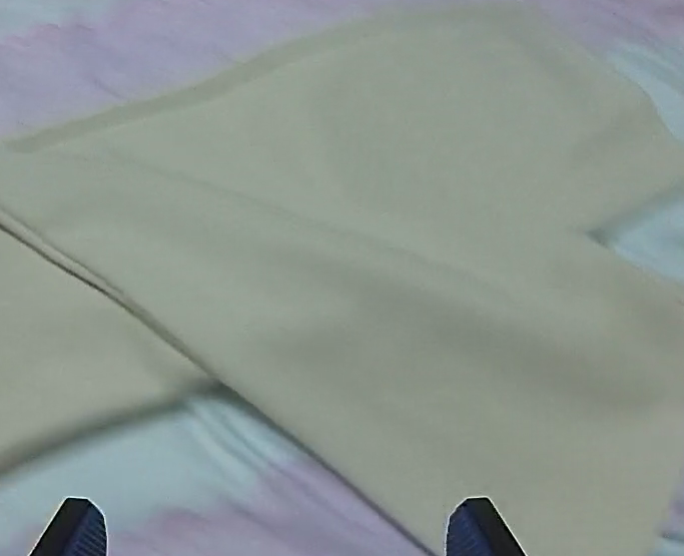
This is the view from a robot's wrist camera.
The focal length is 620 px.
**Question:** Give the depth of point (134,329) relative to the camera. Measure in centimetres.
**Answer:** It's about 32 centimetres away.

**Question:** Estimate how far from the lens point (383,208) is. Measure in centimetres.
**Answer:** It's 38 centimetres away.

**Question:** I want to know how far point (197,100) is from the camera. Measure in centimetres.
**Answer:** 40 centimetres from the camera.

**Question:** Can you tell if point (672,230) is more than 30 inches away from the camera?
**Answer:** no

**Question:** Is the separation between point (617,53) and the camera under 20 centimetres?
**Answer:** no

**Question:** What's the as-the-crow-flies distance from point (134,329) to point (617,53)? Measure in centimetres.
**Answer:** That's roughly 44 centimetres.

